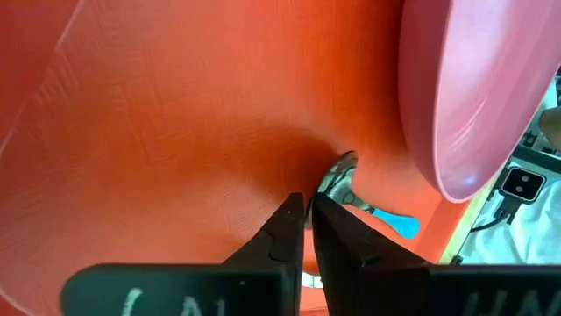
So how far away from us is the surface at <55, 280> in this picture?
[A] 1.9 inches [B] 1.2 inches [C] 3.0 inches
C
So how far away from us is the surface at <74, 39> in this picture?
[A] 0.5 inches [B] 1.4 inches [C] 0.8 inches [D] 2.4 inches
D
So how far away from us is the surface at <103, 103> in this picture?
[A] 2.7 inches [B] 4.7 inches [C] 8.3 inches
A
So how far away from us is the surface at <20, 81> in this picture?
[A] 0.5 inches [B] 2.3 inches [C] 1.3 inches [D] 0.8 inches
B
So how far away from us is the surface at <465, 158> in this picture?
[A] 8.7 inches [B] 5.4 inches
A
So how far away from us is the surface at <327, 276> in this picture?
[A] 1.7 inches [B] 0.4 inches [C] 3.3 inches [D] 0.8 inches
C
